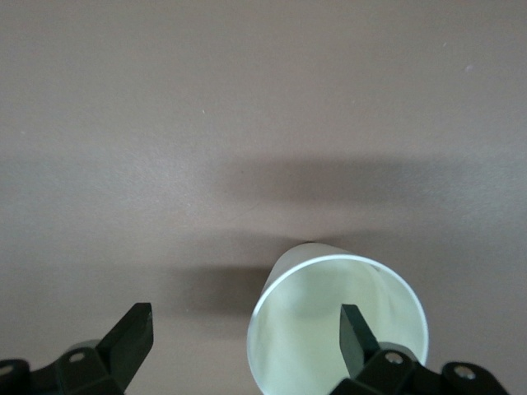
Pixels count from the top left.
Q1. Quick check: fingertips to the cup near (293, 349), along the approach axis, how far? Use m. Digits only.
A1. 0.017

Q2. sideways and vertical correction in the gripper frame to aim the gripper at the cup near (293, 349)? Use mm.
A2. 26 right and 25 down

